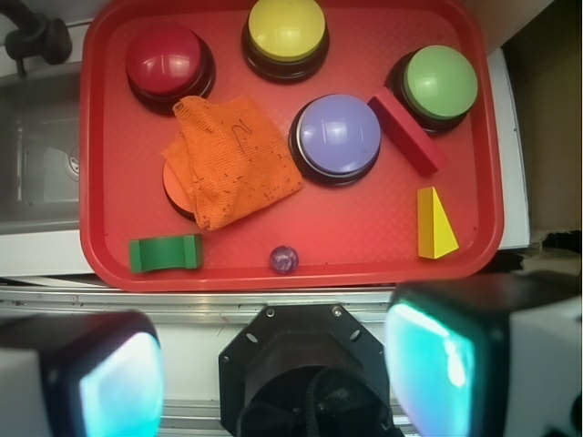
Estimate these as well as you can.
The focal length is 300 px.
A gripper closing on the orange cloth needs an opening of about 101 millimeters.
